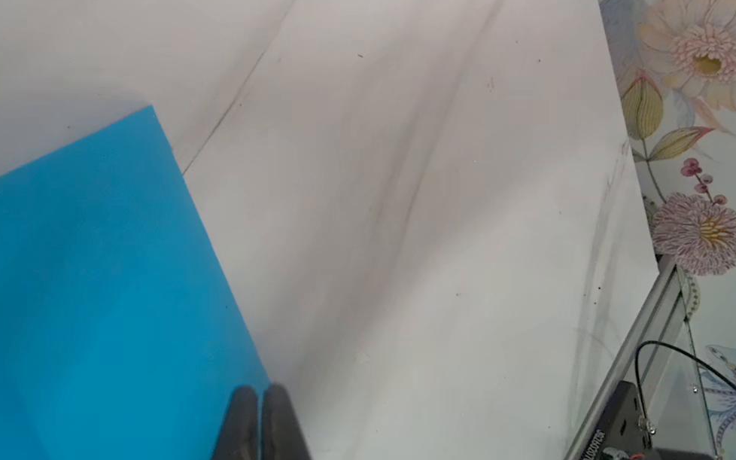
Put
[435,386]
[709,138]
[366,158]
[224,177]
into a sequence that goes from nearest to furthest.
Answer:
1. [224,177]
2. [366,158]
3. [435,386]
4. [709,138]

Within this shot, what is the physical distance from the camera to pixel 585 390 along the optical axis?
480mm

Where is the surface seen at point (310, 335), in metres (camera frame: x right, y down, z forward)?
(-0.029, 0.044, 0.244)

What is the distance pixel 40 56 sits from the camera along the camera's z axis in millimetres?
144

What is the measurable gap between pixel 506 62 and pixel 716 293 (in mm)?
439

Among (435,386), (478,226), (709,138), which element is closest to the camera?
(435,386)

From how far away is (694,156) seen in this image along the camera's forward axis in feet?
2.073

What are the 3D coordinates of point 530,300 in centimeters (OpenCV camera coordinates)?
(11.1, 4.3, 41.4)

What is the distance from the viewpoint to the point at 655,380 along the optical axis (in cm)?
59.6

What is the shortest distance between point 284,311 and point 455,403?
147mm

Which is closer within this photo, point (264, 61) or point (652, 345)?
point (264, 61)

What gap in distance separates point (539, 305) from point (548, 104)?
0.498 feet

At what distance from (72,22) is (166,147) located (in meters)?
0.054

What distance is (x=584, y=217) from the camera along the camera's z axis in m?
0.496

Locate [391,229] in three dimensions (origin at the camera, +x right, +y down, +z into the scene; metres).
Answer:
(0.010, -0.002, 0.290)

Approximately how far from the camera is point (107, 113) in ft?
0.537

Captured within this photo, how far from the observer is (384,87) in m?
0.286

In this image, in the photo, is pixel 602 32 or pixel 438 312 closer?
pixel 438 312

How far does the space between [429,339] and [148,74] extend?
21.2cm

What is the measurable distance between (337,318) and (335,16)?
0.143 meters

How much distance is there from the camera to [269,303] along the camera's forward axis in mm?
224

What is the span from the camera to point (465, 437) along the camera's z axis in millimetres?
343

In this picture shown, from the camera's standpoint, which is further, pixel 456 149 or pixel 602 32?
pixel 602 32
